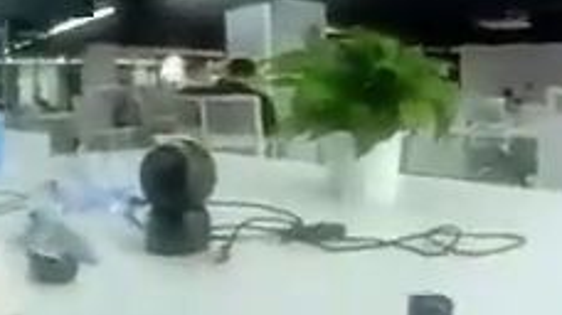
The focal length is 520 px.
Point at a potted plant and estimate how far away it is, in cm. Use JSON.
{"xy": [358, 87], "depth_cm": 85.3}
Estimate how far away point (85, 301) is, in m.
0.467
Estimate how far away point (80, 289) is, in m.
0.498
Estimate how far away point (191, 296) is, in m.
0.492
